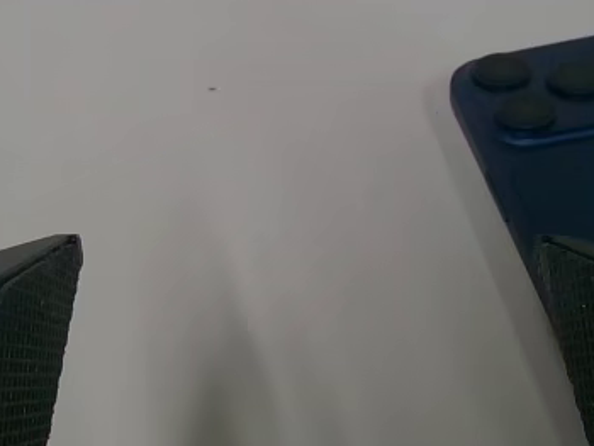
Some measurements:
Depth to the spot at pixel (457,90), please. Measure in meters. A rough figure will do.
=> The camera is 0.19 meters from the spot at pixel (457,90).
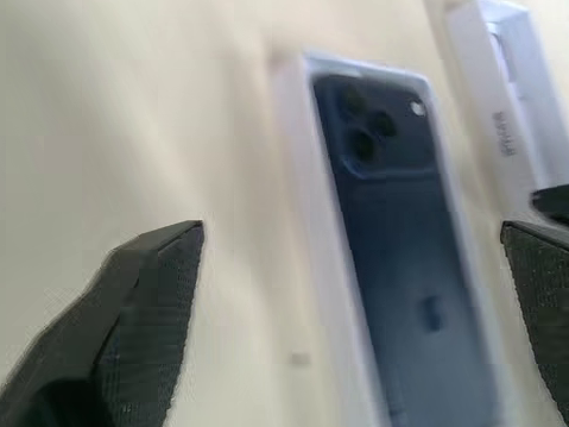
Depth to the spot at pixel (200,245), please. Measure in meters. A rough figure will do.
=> The camera is 0.10 meters from the spot at pixel (200,245).
